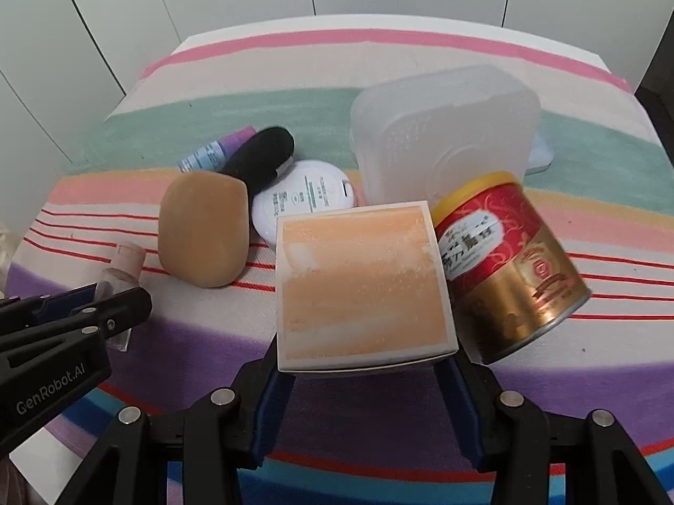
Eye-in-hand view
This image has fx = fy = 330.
Operator: In this image, would the tan sponge be right or left of the cardboard box near (363, 303)?
Robot: left
Operator: Using the wrist camera's axes, express the position of the bottle near (119, 277) relative to the tan sponge near (204, 222) as left/right, up/down and forward/back distances. A rough figure will do.
Robot: left 0.06m, down 0.03m, back 0.01m
Operator: The cardboard box near (363, 303) stays put while the tan sponge is moved to it. Is that move closer to the camera or farther from the camera?
Robot: closer
